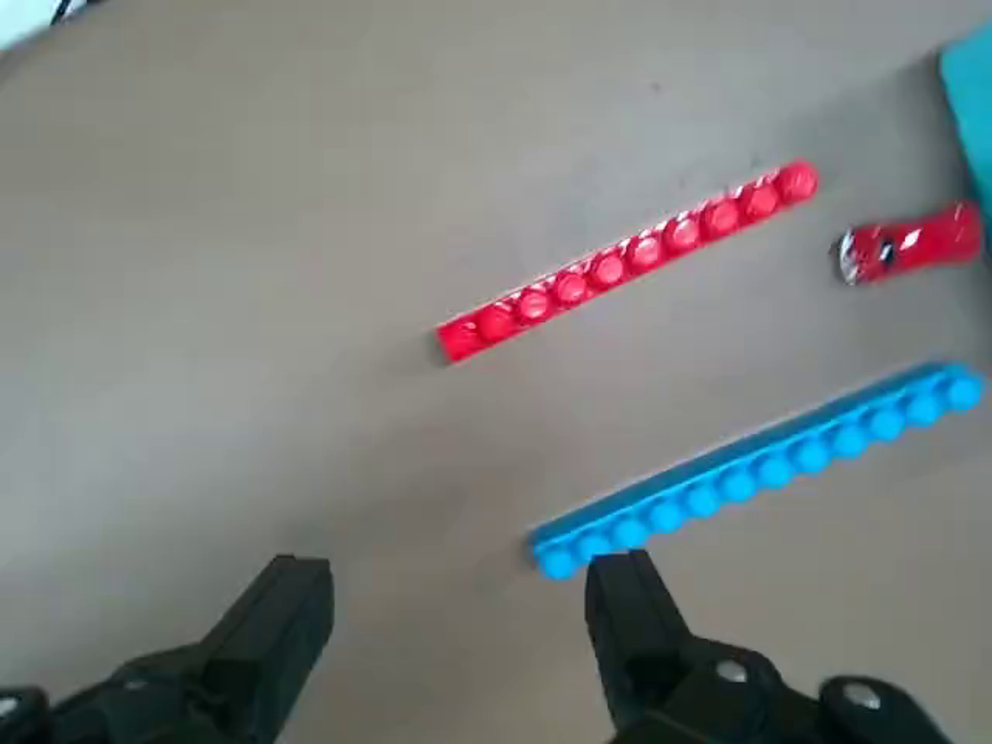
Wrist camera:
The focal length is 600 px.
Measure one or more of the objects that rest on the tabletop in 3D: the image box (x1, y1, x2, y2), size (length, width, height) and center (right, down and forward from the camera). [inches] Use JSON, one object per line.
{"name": "blue toy brick strip", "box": [530, 363, 983, 580], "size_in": [14.7, 1.5, 2.1], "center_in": [8.1, 3.0, 19.5]}
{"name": "red toy car", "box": [837, 202, 983, 285], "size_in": [4.0, 1.8, 1.1], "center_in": [13.1, -4.1, 18.9]}

